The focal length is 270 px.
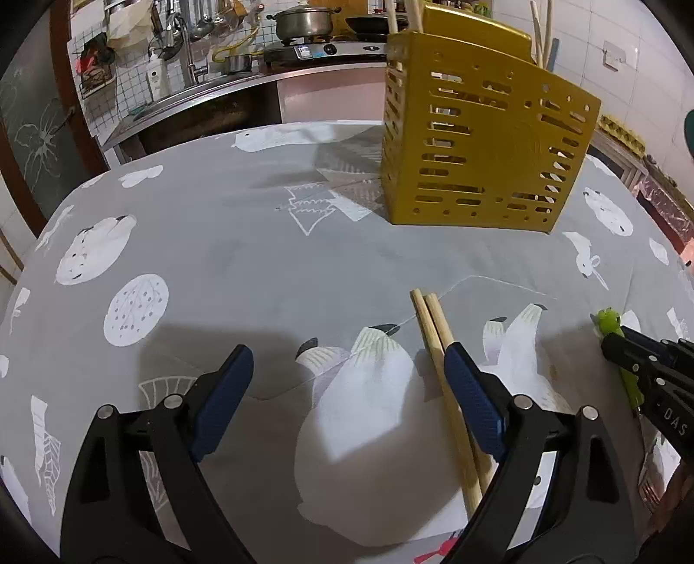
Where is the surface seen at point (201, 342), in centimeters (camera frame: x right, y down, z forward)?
(-7.9, 3.6, 12.8)

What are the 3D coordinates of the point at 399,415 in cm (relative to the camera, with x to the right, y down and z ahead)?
(2.3, 6.2, 10.7)

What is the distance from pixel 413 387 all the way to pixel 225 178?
234mm

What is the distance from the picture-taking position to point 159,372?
115 millimetres

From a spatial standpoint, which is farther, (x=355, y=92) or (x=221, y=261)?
(x=355, y=92)

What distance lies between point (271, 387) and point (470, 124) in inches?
6.98

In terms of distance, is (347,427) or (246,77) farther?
(246,77)

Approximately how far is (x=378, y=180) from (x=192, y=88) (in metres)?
1.115

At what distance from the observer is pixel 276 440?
100 millimetres

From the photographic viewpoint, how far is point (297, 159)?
239 mm

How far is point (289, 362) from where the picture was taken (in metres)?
0.124

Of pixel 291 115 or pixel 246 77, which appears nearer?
pixel 246 77

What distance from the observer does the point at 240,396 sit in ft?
0.308

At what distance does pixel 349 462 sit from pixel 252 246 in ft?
0.460

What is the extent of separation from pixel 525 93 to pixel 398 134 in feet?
0.286

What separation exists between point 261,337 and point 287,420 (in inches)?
1.77

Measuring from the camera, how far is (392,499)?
8.2 centimetres

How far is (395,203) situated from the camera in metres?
0.173

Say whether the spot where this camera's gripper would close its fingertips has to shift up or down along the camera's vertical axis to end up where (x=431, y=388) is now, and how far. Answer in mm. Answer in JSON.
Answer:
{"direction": "down", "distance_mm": 18}

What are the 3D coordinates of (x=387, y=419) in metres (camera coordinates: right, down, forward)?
(0.018, 0.063, 0.106)

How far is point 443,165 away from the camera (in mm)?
149

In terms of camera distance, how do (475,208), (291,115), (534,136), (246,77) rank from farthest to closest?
(291,115) → (246,77) → (475,208) → (534,136)

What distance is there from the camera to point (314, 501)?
0.082 m

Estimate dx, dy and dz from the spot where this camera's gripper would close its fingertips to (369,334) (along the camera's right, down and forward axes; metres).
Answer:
(0.012, -0.006, 0.003)

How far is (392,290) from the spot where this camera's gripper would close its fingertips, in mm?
42

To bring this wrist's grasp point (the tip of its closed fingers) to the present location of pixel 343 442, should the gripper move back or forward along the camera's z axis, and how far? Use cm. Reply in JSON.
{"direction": "back", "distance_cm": 3.1}

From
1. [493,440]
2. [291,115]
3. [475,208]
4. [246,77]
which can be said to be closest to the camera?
[493,440]
